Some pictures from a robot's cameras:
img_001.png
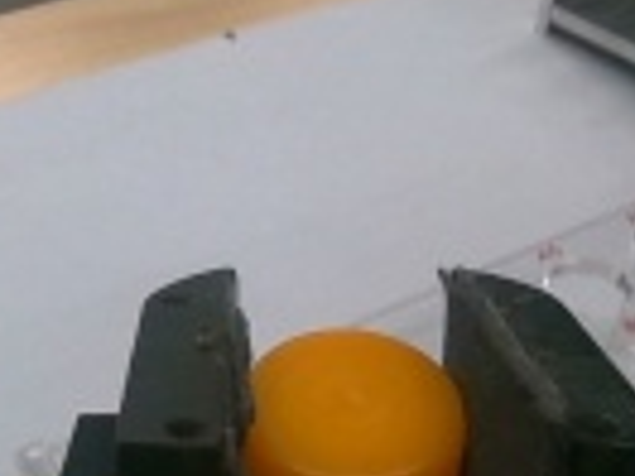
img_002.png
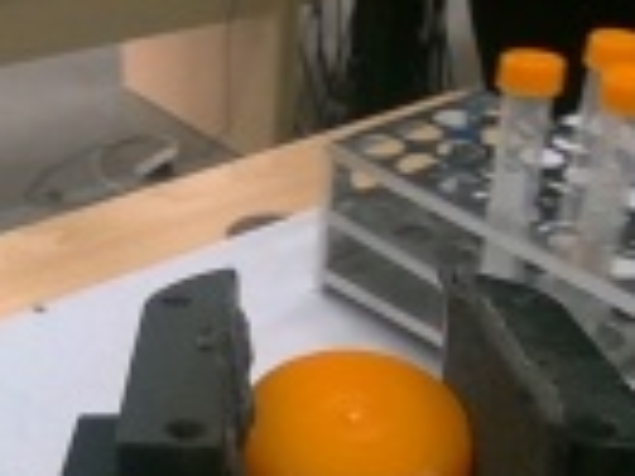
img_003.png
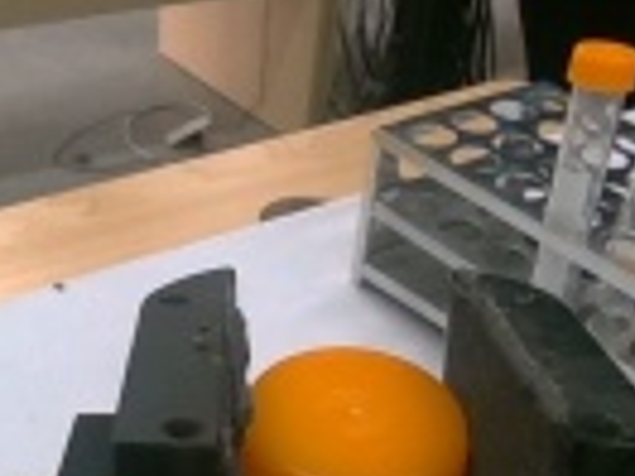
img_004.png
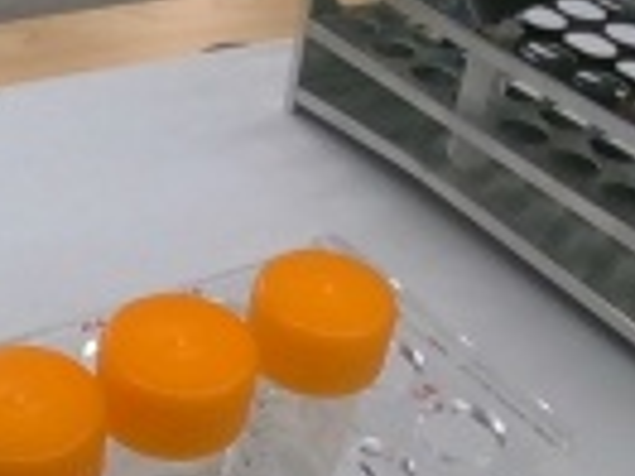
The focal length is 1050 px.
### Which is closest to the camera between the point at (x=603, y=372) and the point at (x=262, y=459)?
Comparing the point at (x=603, y=372) with the point at (x=262, y=459), the nearer to the camera is the point at (x=262, y=459).

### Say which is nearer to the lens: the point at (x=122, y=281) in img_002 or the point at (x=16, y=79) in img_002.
Of the point at (x=122, y=281) in img_002 and the point at (x=16, y=79) in img_002, nearest the camera position is the point at (x=122, y=281) in img_002.

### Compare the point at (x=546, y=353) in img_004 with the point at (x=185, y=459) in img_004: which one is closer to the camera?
Comparing the point at (x=546, y=353) in img_004 and the point at (x=185, y=459) in img_004, the smaller distance from the camera belongs to the point at (x=185, y=459) in img_004.

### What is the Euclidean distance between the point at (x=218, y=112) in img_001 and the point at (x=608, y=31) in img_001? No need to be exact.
The Euclidean distance from the point at (x=218, y=112) in img_001 to the point at (x=608, y=31) in img_001 measures 6 in.

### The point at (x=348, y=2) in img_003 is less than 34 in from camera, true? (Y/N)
N

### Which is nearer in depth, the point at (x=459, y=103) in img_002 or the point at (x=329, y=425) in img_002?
Of the point at (x=459, y=103) in img_002 and the point at (x=329, y=425) in img_002, the shallower in depth is the point at (x=329, y=425) in img_002.

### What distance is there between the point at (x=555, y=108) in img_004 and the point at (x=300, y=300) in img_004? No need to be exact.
Taking depth into account, the point at (x=555, y=108) in img_004 and the point at (x=300, y=300) in img_004 are 10 in apart.

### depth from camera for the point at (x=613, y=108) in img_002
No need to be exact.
The range from the camera to the point at (x=613, y=108) in img_002 is 15 in.

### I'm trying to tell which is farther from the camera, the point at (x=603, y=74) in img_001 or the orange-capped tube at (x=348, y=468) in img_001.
Between the point at (x=603, y=74) in img_001 and the orange-capped tube at (x=348, y=468) in img_001, the greater distance from the camera belongs to the point at (x=603, y=74) in img_001.

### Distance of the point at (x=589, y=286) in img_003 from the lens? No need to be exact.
The point at (x=589, y=286) in img_003 sits 15 in from the camera.

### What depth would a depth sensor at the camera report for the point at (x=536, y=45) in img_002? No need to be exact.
The image puts the point at (x=536, y=45) in img_002 at a depth of 61 in.

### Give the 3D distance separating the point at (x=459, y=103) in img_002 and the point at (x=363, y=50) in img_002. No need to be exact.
The point at (x=459, y=103) in img_002 and the point at (x=363, y=50) in img_002 sit about 48 in from each other.

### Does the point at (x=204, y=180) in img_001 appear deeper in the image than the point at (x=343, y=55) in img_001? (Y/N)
N

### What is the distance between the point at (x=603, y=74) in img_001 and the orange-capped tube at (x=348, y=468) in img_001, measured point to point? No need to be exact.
The point at (x=603, y=74) in img_001 and the orange-capped tube at (x=348, y=468) in img_001 are 14 in apart.

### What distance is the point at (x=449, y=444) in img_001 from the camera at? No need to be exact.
The distance from the camera to the point at (x=449, y=444) in img_001 is 3 in.

